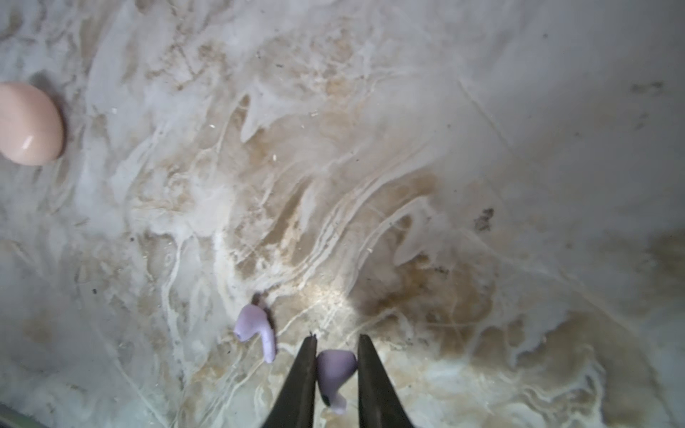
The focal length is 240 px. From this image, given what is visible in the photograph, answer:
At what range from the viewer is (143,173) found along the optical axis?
0.487ft

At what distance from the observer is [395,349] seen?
113mm

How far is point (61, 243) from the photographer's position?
0.188 m

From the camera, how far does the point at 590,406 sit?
3.61 inches

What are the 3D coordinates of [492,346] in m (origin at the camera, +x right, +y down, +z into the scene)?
(0.065, 0.052, 0.099)

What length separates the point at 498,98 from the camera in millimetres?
87

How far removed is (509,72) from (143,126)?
0.609ft

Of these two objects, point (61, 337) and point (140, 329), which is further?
point (61, 337)

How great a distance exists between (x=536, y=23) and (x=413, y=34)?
0.040 metres

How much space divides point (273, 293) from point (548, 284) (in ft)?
0.403

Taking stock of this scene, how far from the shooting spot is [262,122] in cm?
11.8

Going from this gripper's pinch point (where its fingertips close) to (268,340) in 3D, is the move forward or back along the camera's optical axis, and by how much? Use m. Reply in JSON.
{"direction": "forward", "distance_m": 0.036}

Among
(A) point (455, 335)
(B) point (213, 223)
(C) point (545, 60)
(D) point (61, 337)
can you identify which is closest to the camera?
(C) point (545, 60)

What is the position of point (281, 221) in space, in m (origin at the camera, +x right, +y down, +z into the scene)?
(-0.028, 0.005, 0.123)

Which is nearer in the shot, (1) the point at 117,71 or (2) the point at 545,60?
(2) the point at 545,60

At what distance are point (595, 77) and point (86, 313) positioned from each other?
1.072 ft

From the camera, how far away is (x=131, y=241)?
0.161 meters

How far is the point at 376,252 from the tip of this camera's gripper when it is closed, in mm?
41

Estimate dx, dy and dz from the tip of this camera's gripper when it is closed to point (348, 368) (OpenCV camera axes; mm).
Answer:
(5, 4, -5)

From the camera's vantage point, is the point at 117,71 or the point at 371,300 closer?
the point at 371,300

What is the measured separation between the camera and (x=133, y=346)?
0.582 feet

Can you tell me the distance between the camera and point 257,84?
0.116m

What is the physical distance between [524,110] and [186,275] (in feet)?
0.615

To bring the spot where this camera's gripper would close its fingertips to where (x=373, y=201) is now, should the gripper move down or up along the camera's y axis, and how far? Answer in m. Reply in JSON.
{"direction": "up", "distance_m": 0.055}

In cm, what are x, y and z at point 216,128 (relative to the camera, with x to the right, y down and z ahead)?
(-6.4, -4.1, 12.7)

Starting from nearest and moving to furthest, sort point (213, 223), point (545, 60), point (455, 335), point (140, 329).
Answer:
1. point (545, 60)
2. point (455, 335)
3. point (213, 223)
4. point (140, 329)

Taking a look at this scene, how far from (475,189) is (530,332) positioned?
0.188 ft
